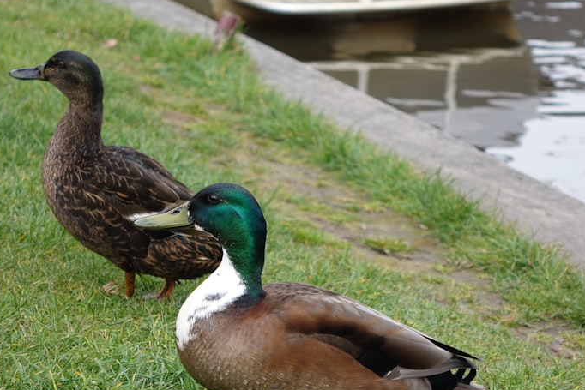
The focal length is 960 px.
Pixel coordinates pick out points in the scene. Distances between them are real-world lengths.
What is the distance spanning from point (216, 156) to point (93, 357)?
285cm

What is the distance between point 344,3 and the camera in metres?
11.1

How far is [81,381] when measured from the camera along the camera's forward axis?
3.05m

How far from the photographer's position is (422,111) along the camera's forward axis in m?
8.39

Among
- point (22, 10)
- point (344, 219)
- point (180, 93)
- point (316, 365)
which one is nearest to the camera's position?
point (316, 365)

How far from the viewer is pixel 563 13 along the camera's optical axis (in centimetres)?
1186

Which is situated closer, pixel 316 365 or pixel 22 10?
pixel 316 365

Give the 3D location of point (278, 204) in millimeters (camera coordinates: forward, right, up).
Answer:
(5276, -77, -52)

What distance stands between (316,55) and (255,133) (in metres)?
4.22

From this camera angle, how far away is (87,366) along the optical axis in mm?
3164

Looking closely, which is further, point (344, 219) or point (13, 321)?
point (344, 219)

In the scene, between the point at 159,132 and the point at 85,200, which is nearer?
the point at 85,200

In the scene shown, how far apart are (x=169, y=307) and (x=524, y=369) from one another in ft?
4.56

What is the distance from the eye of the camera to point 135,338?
3.46m

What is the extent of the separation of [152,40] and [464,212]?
12.0 ft

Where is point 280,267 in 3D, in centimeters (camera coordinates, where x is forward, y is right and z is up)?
(426, -5, -32)

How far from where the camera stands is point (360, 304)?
2.78 m

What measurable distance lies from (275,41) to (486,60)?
8.16ft

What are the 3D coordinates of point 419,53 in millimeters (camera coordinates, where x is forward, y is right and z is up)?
(10341, 1354, 1513)

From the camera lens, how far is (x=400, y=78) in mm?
9445

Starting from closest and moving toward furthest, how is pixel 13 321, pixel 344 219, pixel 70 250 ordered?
pixel 13 321 → pixel 70 250 → pixel 344 219

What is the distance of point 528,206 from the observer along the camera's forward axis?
17.7 feet

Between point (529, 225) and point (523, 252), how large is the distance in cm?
46
